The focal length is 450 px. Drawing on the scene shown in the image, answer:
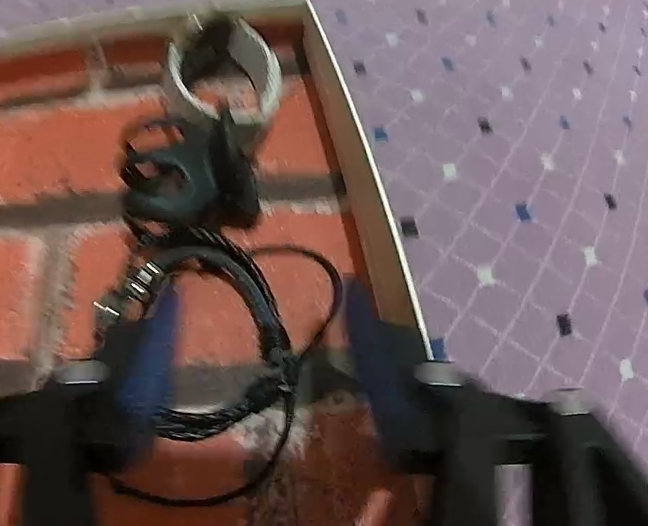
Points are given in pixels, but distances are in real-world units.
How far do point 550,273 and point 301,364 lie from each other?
10.4 cm

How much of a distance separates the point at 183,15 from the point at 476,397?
0.217 m

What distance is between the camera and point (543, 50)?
0.247 meters

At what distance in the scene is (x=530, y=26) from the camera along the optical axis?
26.1 centimetres

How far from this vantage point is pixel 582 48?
9.97 inches

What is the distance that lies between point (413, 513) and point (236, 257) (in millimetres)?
106

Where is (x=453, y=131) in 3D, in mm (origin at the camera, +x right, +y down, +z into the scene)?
(63, -60, 205)

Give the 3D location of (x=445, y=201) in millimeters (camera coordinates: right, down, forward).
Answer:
(51, -24, 184)

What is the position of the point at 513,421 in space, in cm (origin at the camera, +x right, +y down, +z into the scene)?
(3.4, 3.0, 7.4)

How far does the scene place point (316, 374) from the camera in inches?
5.83

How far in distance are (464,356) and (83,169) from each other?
176 mm

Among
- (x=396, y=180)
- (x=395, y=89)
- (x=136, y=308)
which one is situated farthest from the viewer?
(x=395, y=89)

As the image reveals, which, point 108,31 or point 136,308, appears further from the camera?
point 108,31

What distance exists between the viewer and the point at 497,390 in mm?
146

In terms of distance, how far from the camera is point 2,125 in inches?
7.51

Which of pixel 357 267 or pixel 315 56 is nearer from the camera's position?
pixel 357 267

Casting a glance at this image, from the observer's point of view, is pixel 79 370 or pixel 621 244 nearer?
pixel 79 370

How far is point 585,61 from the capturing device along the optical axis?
0.804ft

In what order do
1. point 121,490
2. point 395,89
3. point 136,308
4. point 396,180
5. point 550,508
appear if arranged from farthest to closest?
1. point 395,89
2. point 396,180
3. point 136,308
4. point 121,490
5. point 550,508

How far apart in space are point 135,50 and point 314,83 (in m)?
0.100

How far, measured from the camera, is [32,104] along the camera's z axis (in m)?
0.200

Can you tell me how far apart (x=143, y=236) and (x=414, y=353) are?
4.51 inches

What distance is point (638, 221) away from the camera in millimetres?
183
